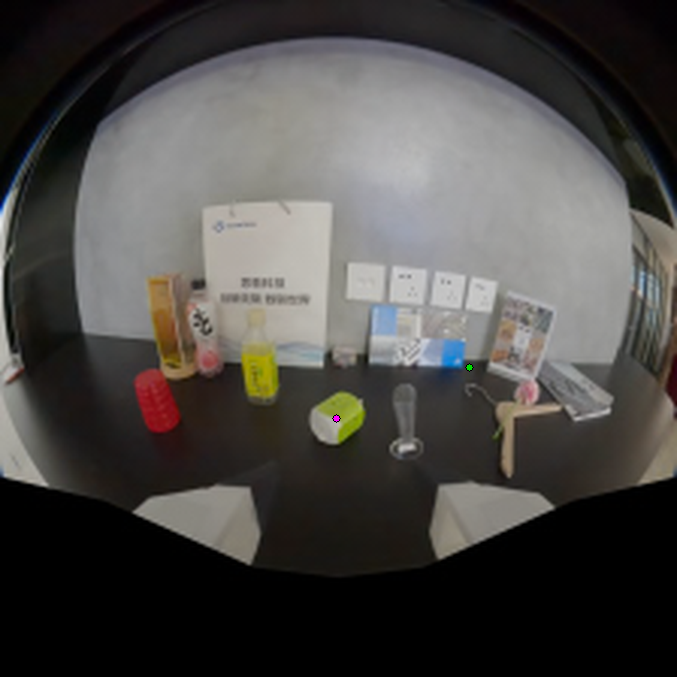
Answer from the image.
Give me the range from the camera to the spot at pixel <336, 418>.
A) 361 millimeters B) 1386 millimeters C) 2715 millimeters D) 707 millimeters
A) 361 millimeters
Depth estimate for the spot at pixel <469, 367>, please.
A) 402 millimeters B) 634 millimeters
B) 634 millimeters
